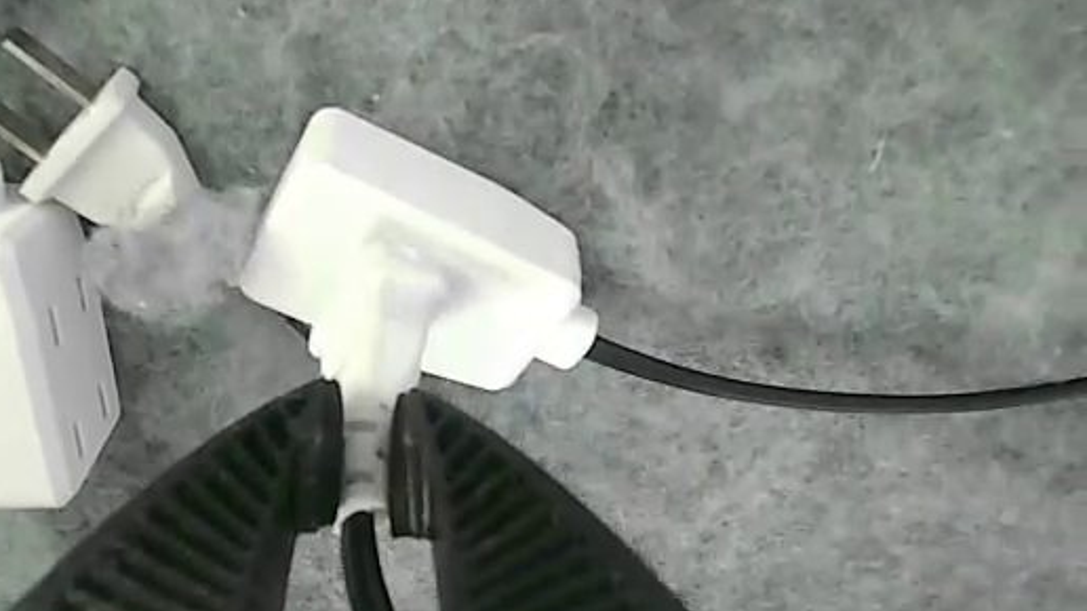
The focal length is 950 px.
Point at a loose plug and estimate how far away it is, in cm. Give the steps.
Pixel: (100, 144)
Edge pixels: (34, 162), (139, 88)
Apparent size = √((139 − 34)² + (162 − 88)²) = 128 px
True size ≈ 2.1 cm
Depth = focal length × true size / apparent size = 950 × 2.1 / 128 = 15.6 cm
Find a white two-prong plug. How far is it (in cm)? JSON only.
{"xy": [365, 357], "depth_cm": 13.1}
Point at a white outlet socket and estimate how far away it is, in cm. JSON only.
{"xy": [413, 251], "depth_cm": 12.9}
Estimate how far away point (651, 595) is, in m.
0.091
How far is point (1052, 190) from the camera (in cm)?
16.0
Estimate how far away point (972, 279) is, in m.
0.168
